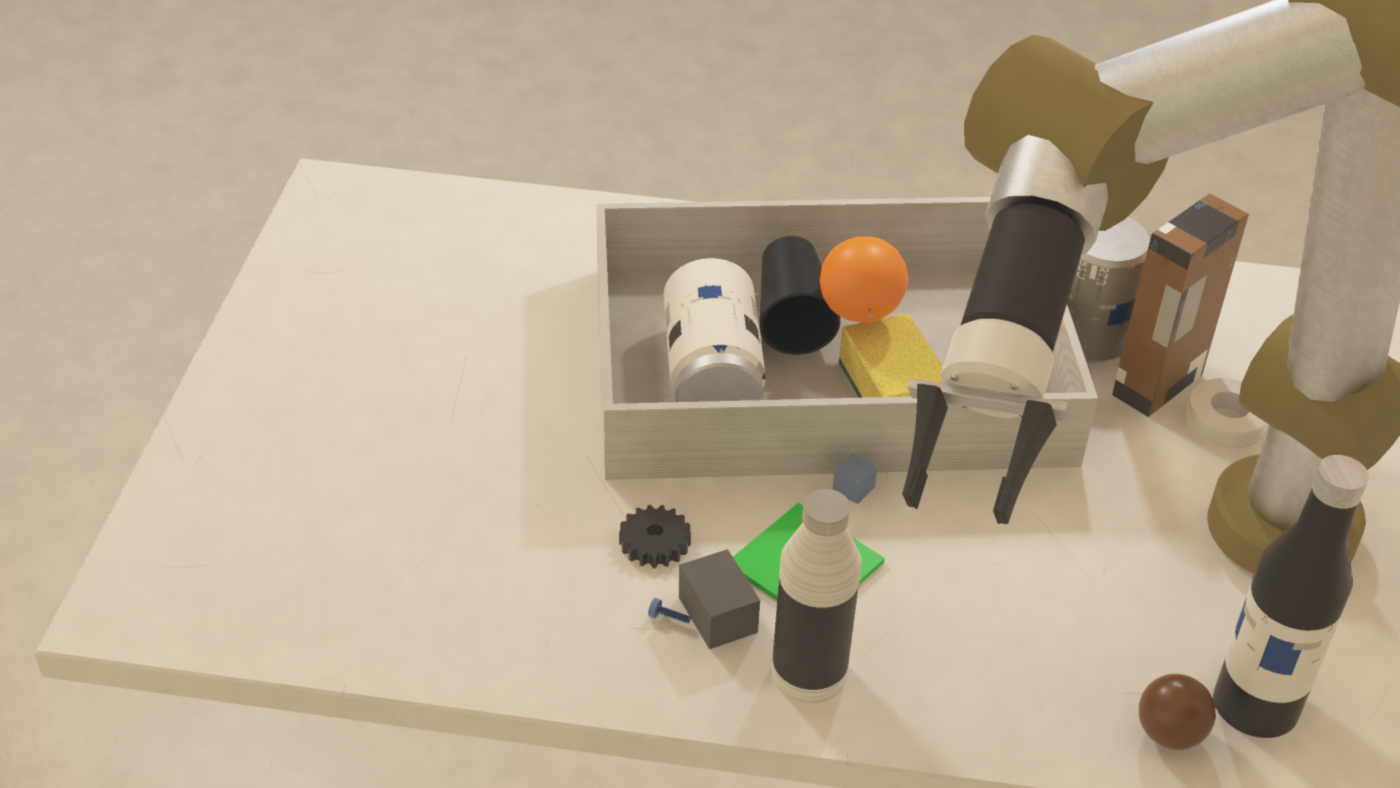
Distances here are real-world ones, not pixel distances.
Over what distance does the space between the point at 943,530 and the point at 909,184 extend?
1.67 metres

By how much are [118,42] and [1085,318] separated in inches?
89.94

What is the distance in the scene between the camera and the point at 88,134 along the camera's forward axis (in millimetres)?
3035

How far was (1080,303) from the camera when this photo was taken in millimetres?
1496

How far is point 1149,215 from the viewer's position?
2947mm

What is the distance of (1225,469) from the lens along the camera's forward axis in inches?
55.17

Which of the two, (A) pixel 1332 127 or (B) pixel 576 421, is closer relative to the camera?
(A) pixel 1332 127

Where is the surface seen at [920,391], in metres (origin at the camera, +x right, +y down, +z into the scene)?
(0.124, -0.001, 1.015)

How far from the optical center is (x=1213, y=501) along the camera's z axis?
4.541 ft

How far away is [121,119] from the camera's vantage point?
3.07m

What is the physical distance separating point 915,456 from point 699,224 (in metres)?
0.61

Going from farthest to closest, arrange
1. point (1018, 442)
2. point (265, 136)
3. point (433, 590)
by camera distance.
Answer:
point (265, 136), point (433, 590), point (1018, 442)

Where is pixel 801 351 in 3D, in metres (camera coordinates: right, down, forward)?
(0.086, -0.036, 1.529)

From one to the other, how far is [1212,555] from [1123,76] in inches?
18.56

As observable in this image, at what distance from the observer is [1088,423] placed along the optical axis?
141.2 centimetres

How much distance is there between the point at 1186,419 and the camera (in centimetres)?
148.7
